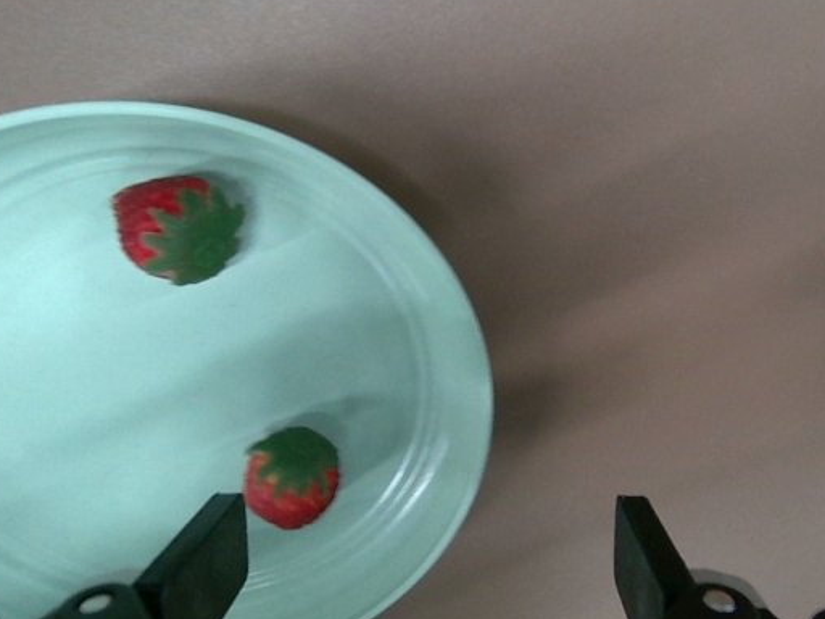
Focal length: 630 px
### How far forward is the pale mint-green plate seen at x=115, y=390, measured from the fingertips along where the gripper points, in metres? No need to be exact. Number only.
0.04

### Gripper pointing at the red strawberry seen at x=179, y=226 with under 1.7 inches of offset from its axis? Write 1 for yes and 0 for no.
0

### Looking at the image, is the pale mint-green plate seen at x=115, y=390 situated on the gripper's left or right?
left

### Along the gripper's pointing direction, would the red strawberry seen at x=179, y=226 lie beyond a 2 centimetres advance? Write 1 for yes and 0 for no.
0

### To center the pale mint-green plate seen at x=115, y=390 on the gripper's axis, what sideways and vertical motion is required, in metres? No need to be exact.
left 0.11; up 0.02

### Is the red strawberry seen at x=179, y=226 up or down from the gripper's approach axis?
up

